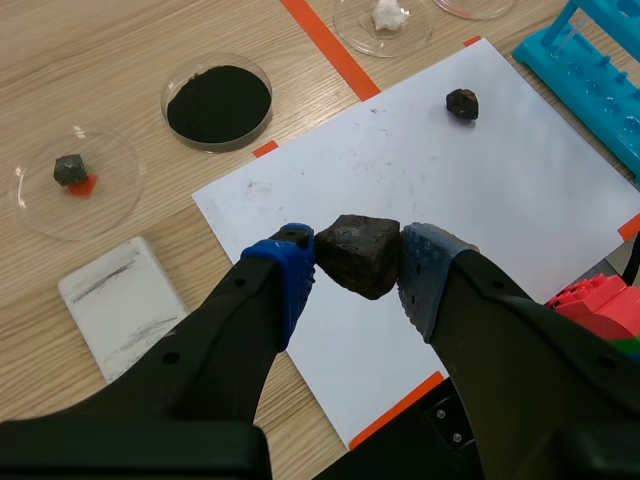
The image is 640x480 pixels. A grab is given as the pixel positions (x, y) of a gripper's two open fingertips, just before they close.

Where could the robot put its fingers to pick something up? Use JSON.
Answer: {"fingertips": [[48, 194], [99, 152]]}

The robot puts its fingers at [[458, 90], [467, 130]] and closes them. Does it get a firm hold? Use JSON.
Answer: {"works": true}

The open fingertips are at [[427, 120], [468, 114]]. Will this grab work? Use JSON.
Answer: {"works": false, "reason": "finger_hits_object"}

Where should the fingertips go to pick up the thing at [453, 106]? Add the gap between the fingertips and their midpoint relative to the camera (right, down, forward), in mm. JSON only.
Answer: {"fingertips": [[439, 117], [480, 103]], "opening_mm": 41, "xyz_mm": [114, -115, 326]}

